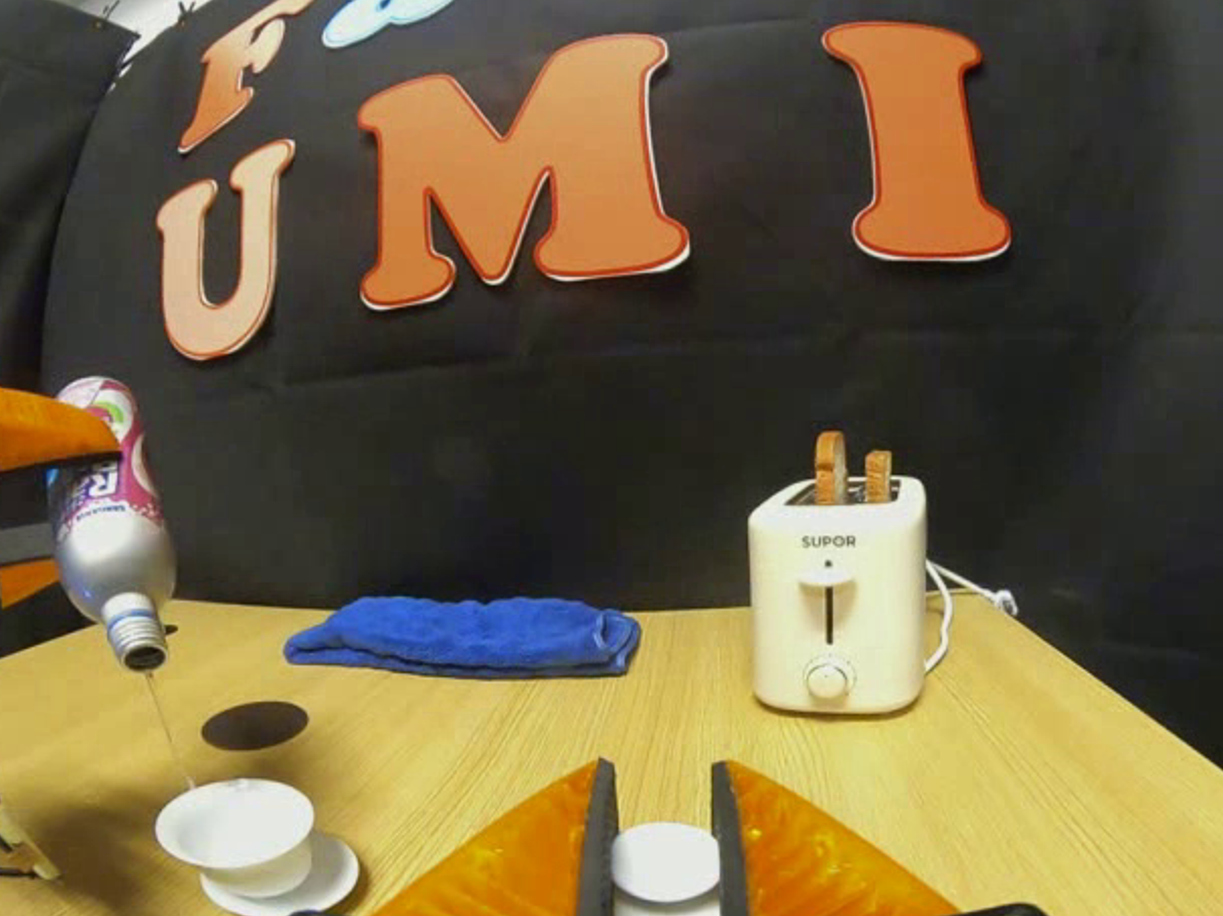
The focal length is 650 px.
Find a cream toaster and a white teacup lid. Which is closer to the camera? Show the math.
Cream toaster: pixel (837, 591), depth ≈ 39.9 cm
White teacup lid: pixel (666, 860), depth ≈ 11.0 cm
Comparison: 11.0 < 39.9
Answer: white teacup lid
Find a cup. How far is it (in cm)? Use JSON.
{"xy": [245, 840], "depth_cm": 20.6}
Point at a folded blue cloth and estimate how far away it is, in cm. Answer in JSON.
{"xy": [465, 635], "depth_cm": 61.8}
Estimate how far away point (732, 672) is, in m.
0.53
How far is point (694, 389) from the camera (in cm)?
62.9
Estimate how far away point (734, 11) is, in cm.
50.4
